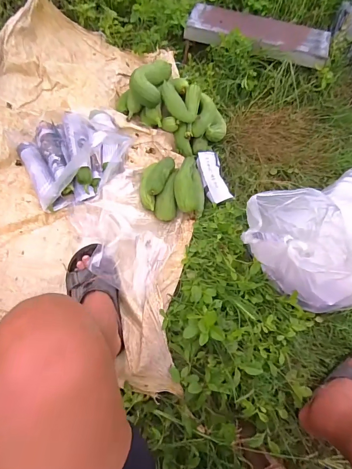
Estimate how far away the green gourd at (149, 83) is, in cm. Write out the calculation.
Edge pixels: (152, 62), (152, 107)
True span ≈ 14.3 cm
Apparent span = 107 - 62 = 45 px
Focal length ≈ 310 px
Depth = focal length × true span / apparent span = 310 × 14.3 / 45 = 98.5 cm
